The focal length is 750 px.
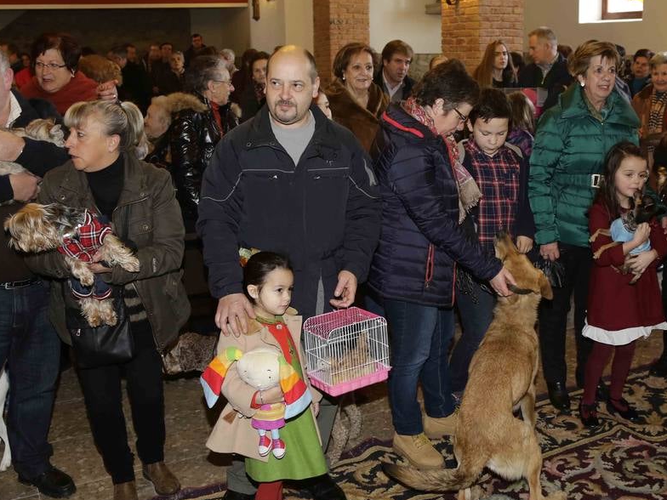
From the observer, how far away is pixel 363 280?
10.2 ft

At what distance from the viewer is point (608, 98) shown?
387 cm

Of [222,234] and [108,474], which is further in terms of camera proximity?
[108,474]

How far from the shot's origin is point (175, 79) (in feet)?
39.1

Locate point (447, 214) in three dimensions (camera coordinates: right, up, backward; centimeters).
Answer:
(50, 15, -324)

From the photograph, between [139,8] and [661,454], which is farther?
[139,8]

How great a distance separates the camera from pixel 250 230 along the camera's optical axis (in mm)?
3023

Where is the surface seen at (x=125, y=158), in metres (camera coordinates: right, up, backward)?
(-0.83, 0.37, -3.11)

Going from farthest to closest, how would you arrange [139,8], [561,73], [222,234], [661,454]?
[139,8], [561,73], [661,454], [222,234]

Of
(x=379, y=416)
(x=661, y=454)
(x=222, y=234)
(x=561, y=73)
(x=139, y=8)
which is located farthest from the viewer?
(x=139, y=8)

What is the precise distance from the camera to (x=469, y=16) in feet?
28.0

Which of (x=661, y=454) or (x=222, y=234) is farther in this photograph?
(x=661, y=454)

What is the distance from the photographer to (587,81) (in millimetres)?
3789

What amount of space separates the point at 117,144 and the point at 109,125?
10cm

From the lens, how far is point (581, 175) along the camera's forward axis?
3826 millimetres

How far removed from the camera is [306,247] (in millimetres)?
3018

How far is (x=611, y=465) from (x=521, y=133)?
177 centimetres

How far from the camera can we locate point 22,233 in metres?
2.80

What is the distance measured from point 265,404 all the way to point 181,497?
1.10 metres

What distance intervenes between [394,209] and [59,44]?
9.11ft

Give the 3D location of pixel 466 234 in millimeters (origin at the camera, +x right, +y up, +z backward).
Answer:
(618, 73, -3454)

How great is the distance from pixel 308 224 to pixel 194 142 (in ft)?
5.81

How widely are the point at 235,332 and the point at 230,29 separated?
15.9 metres
